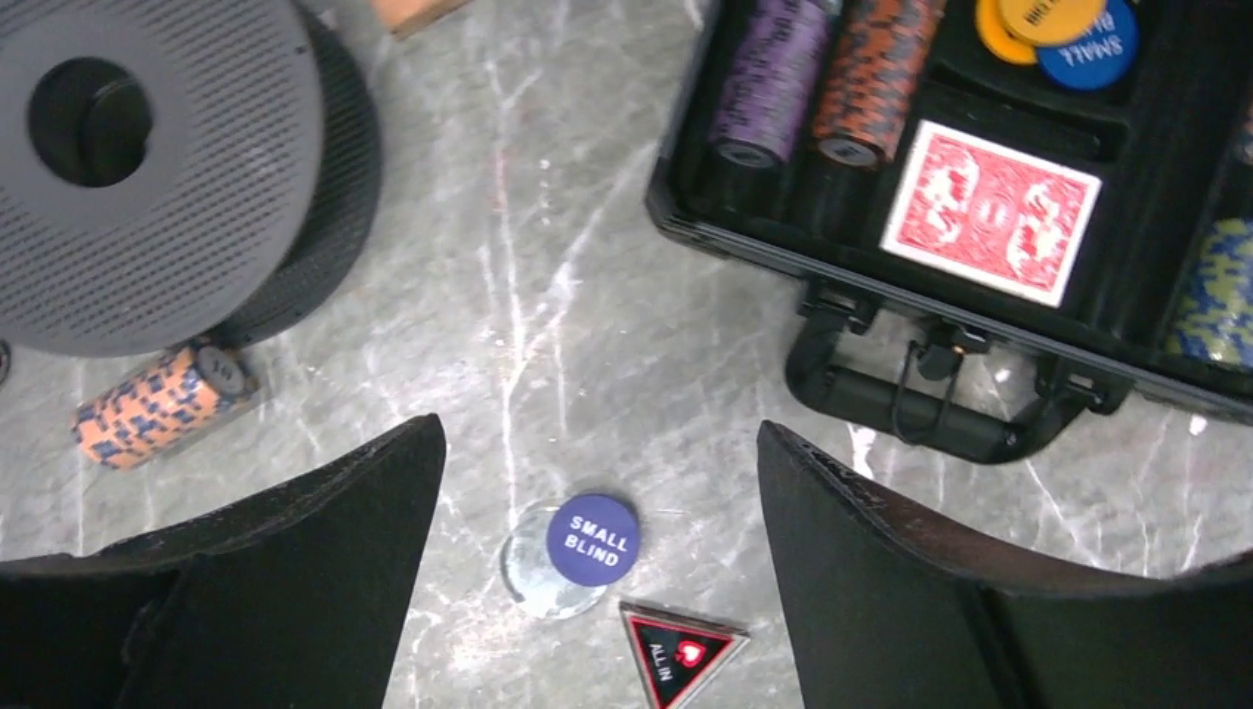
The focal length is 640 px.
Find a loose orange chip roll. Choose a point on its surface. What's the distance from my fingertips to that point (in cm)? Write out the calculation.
Where the fingertips would meet: at (598, 433), depth ≈ 14.9 cm
Loose orange chip roll: at (155, 406), depth ≈ 29.8 cm
Forward = object depth − fingertip depth = 29.8 − 14.9 = 14.9 cm
Right of the fingertips ≈ -21.5 cm
Down from the fingertips ≈ 0.5 cm
Distance = √(forward² + right² + down²) = √(14.9² + (-21.5)² + 0.5²) = 26.2 cm
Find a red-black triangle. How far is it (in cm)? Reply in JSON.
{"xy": [681, 652], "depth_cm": 33.5}
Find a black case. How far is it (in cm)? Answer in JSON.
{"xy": [739, 244], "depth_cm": 28.0}
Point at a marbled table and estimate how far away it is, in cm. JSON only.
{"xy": [591, 296], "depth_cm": 33.3}
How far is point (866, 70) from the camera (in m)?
0.282
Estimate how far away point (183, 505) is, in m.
0.340
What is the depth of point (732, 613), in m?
0.340
